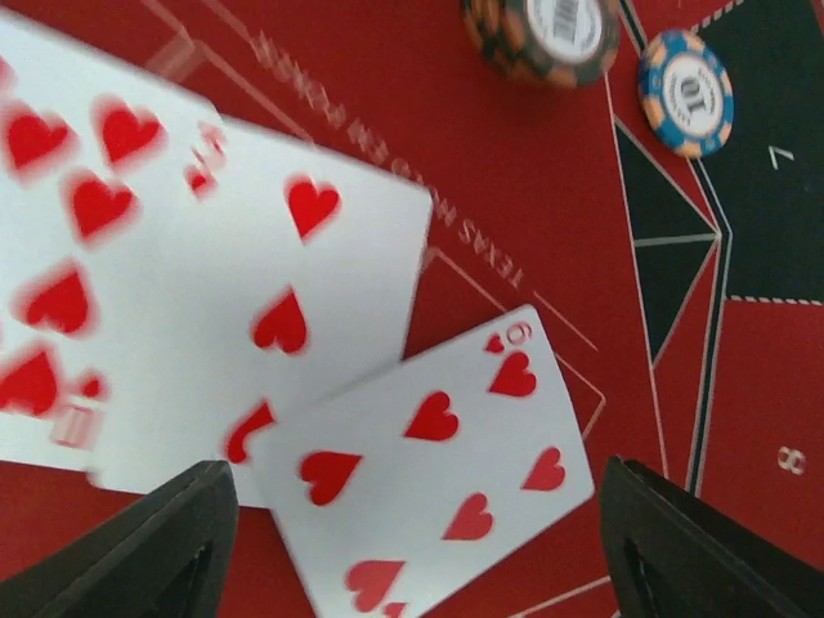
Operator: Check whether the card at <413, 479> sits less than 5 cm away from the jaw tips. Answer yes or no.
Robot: Yes
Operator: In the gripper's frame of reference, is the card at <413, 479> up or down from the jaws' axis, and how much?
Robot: 2.2 cm down
